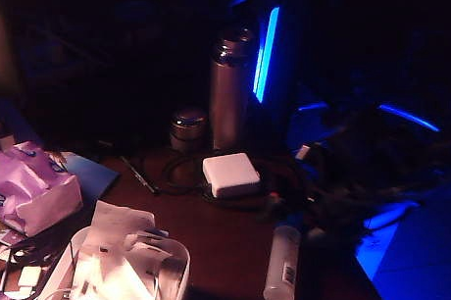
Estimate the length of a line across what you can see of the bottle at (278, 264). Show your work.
True size ≈ 3.5 cm
Endpoints: (269, 263), (296, 266)
Size in the image = √((296 − 269)² + (266 − 263)²) = 27 px
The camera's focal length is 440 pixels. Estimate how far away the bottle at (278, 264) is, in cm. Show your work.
Depth = focal length × true size ÷ size in the image = 440 × 3.5 ÷ 27 = 57.0 cm
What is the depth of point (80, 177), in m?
0.751
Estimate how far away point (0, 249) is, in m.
0.653
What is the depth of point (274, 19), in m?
0.984
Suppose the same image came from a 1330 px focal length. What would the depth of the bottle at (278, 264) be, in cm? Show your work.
Depth = focal length × true size ÷ size in the image = 1330 × 3.5 ÷ 27 = 172.4 cm
